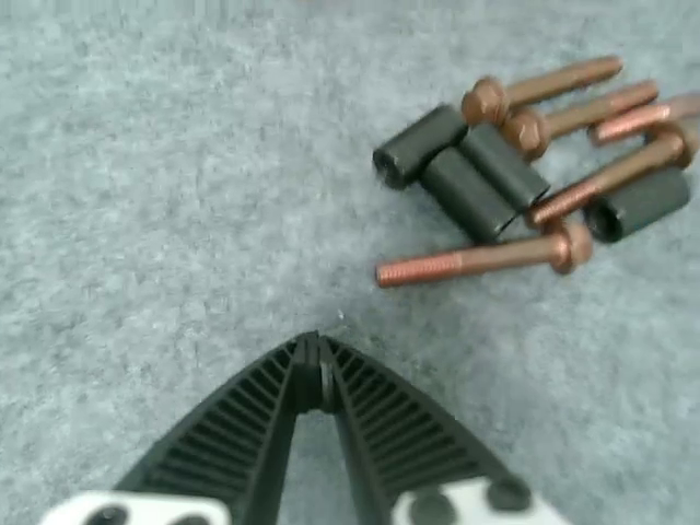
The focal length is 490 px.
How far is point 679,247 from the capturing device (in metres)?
0.189

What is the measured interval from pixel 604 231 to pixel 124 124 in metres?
0.187

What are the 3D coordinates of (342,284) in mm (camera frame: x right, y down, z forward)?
(-2, 8, 176)

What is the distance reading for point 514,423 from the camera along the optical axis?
6.40 inches

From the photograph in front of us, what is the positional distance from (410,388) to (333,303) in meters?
0.071

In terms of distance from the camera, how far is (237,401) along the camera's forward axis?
105 mm

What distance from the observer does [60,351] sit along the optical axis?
16.1cm

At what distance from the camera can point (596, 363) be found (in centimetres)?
17.1

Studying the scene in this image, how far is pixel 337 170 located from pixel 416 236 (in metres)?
0.040

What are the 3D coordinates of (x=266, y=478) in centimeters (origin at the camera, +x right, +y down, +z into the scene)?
(-1.4, 3.8, 8.7)

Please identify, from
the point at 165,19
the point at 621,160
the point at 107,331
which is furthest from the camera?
the point at 165,19

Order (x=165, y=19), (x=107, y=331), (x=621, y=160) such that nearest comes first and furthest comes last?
(x=107, y=331)
(x=621, y=160)
(x=165, y=19)

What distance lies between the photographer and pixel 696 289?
0.184 m

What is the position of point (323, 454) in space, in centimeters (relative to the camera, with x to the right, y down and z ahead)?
(-0.8, 6.0, 15.6)

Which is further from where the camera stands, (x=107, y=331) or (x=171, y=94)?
(x=171, y=94)

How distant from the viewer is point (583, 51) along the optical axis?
0.220 meters

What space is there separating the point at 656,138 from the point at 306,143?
0.138 m

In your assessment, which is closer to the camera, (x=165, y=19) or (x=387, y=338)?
(x=387, y=338)

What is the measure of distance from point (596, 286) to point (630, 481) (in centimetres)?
6.6

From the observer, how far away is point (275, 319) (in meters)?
0.170

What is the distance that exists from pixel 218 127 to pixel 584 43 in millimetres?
166

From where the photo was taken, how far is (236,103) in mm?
199

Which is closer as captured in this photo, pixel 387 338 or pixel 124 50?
pixel 387 338
